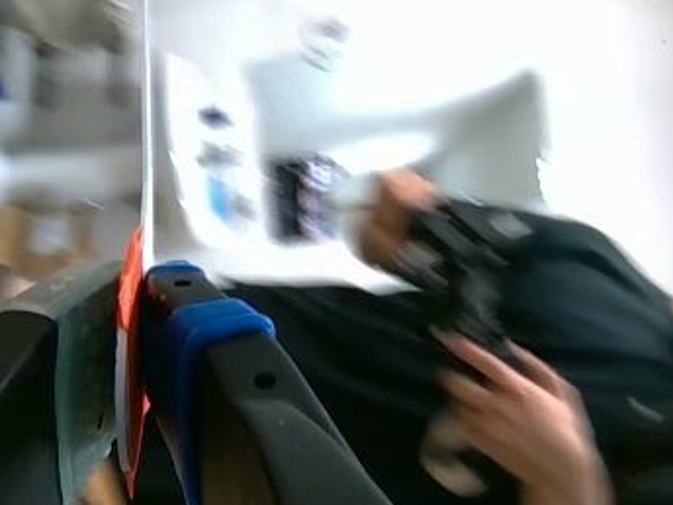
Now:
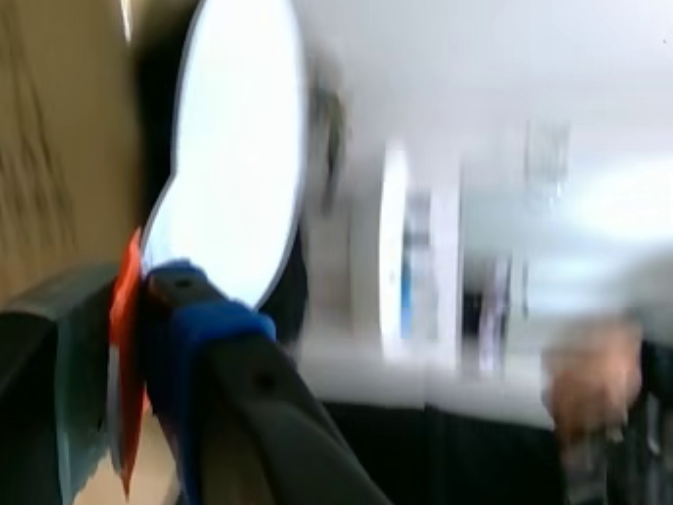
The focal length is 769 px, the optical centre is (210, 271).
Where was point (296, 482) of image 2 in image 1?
on the gripper
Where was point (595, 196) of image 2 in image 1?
[375, 82]
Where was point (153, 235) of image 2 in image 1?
moved
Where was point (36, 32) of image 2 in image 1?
out of view
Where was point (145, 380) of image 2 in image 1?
on the gripper
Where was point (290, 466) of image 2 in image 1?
on the gripper
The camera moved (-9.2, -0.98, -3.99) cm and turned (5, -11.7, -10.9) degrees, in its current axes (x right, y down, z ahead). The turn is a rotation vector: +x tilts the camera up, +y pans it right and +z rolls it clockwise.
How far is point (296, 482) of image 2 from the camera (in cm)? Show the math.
Same point in image 1: it moves with the camera, so can't triangulate
Estimated depth ≈ 7.0 cm
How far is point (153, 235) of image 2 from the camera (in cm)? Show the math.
Same point in image 1: it moved, so can't triangulate
Estimated depth ≈ 12.6 cm
